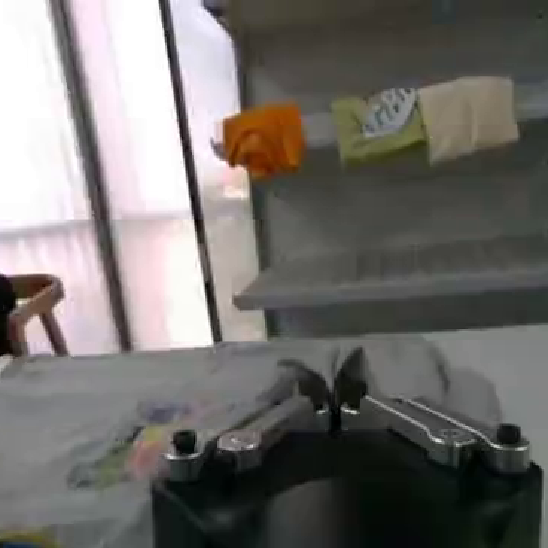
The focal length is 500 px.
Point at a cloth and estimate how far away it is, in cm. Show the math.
Position in the image: (466, 103)
Edge pixels: (424, 125), (514, 109)
Apparent size = √((514 − 424)² + (125 − 109)²) = 91 px
Physical size ≈ 18.8 cm
Depth = focal length × physical size / apparent size = 500 × 18.8 / 91 = 103.3 cm
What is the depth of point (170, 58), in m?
1.01
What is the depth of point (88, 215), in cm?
192.4
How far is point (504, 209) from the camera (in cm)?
142.7
